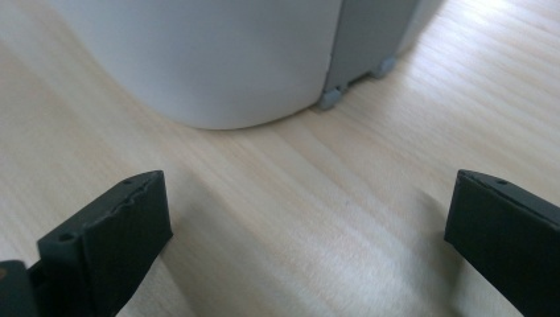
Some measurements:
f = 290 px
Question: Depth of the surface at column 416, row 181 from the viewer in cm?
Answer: 10.7cm

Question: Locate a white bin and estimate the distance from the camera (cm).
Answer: column 218, row 60, 7.7cm

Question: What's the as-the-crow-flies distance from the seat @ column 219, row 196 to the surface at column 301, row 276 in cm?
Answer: Not in the image

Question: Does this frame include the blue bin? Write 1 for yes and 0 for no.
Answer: 0

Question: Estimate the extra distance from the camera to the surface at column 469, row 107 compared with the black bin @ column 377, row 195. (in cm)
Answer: No black bin in this image

